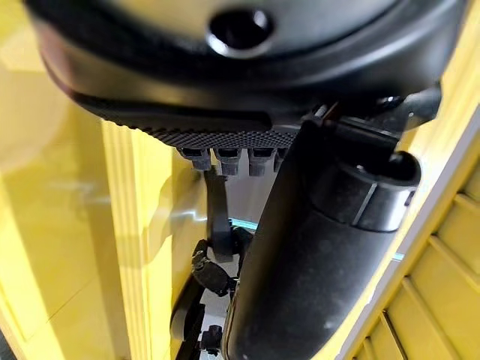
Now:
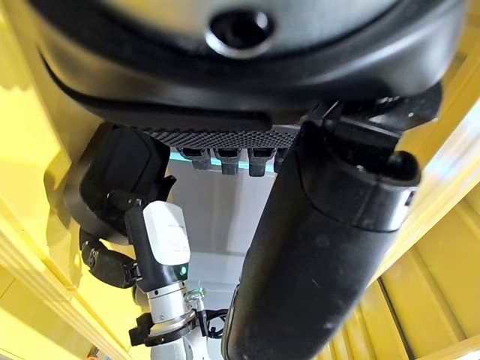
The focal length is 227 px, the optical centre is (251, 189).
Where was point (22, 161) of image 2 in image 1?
[164, 180]
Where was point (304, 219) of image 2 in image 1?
on the gripper
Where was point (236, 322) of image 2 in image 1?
on the gripper
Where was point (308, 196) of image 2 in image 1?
on the gripper
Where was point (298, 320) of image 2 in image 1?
on the gripper
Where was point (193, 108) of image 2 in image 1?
on the gripper
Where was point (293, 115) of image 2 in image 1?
on the gripper
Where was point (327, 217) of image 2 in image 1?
on the gripper
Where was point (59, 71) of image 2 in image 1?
on the gripper
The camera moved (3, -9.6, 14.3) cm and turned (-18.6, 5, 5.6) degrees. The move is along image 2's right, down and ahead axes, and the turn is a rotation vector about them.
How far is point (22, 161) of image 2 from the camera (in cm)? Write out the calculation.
Same point in image 1: (164, 180)
Lens distortion: small
Without the rotation = (164, 180) rotated by (18.6, -5, -5.6) degrees = (129, 111)
Parallax in x = 129 - 22 = 107 px
Pixels from centre = 129 - 251 = -122 px
Depth = (focal length * move right - pixels from centre * move ahead) / parallax = (227 * 3 - (-122) * 14.3) / 107 = (681 - (-1744.6)) / 107 = 2425.6 / 107 = 22.7 cm
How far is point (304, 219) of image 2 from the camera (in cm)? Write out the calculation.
Same point in image 1: it moves with the camera, so can't triangulate
Depth ≈ 7.3 cm
